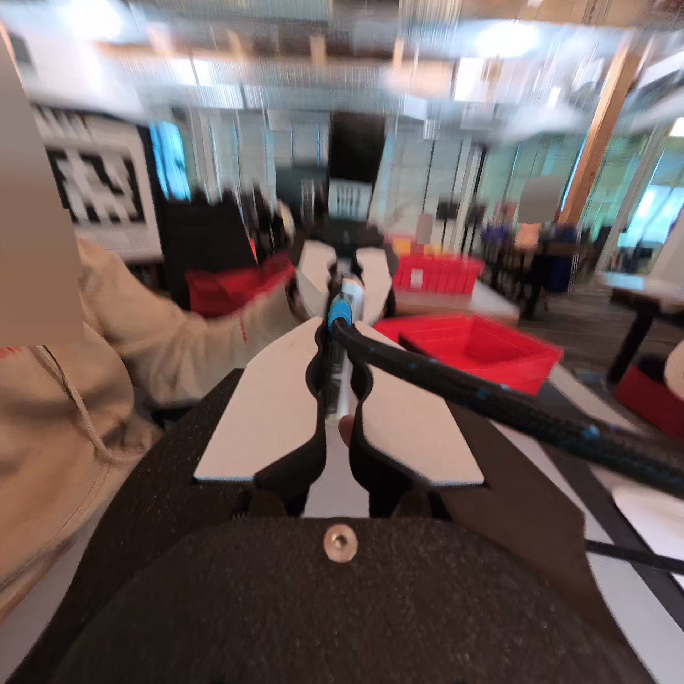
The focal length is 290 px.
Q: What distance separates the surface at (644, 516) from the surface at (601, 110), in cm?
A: Best guess: 503 cm.
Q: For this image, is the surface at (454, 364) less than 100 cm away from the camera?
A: yes
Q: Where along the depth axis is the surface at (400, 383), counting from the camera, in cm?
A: The depth is 9 cm.
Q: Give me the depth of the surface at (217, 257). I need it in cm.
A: Roughly 119 cm from the viewpoint.
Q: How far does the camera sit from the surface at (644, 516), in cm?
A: Close to 34 cm.
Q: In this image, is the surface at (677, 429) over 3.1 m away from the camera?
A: no
